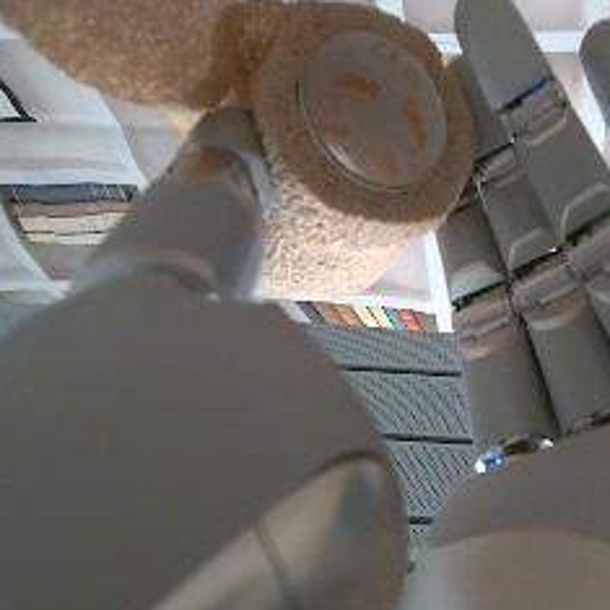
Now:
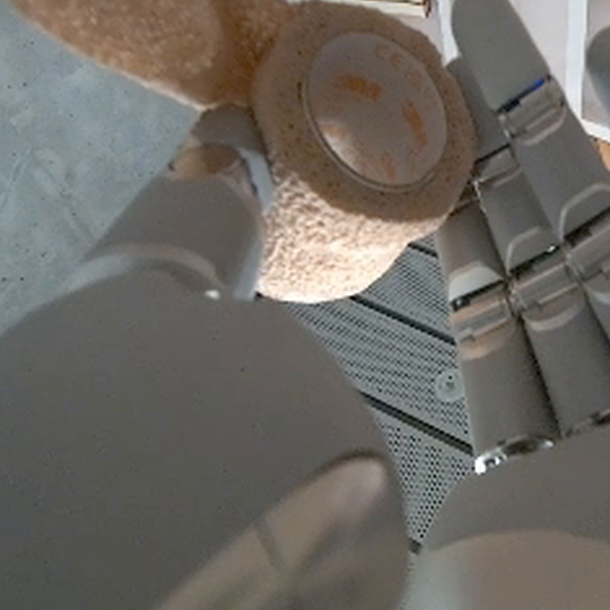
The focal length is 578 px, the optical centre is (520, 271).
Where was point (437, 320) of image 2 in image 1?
hidden
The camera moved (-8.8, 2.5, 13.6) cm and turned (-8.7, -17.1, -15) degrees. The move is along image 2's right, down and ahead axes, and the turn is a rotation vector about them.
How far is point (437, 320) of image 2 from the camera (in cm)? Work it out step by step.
Match in image 1: hidden, so can't triangulate
Depth: about 136.9 cm
